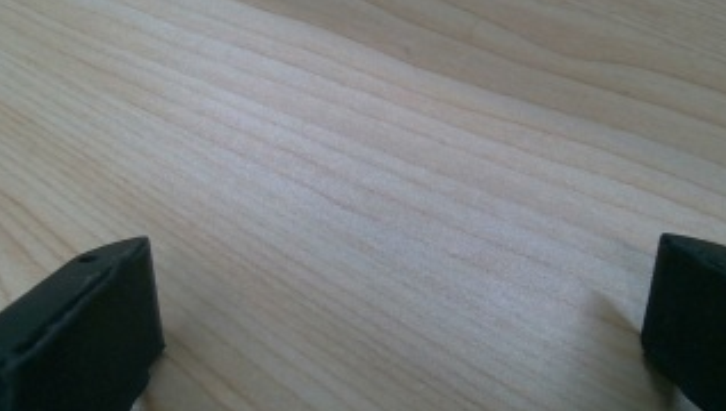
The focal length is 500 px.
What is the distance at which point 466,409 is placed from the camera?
0.297 ft

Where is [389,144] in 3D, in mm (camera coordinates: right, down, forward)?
(6, -14, 117)

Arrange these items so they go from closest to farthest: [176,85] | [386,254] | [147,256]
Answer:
[147,256] < [386,254] < [176,85]

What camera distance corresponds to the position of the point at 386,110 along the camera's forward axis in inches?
4.81

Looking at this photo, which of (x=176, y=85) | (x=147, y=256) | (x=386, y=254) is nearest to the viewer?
(x=147, y=256)

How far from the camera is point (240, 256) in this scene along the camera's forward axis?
104 mm

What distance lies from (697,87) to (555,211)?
2.18 inches

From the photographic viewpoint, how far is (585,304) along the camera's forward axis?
100 mm

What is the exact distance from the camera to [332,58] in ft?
0.426

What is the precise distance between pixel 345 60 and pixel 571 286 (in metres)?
0.077

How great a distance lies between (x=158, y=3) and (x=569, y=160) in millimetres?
117

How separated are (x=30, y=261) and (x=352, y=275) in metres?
0.068

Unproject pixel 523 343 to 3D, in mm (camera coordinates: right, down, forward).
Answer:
(31, 27, 96)

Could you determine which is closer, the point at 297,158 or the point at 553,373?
the point at 553,373

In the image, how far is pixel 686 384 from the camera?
0.076 meters

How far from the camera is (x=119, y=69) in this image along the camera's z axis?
0.127 meters

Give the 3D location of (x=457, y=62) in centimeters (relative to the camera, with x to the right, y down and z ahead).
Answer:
(2.5, -3.7, 13.0)

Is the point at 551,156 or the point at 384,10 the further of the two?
the point at 384,10

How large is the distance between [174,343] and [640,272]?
0.096m

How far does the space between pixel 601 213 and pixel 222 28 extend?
0.106 meters

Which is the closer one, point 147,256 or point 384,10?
point 147,256

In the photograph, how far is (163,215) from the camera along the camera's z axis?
108 mm

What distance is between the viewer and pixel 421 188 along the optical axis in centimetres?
11.2
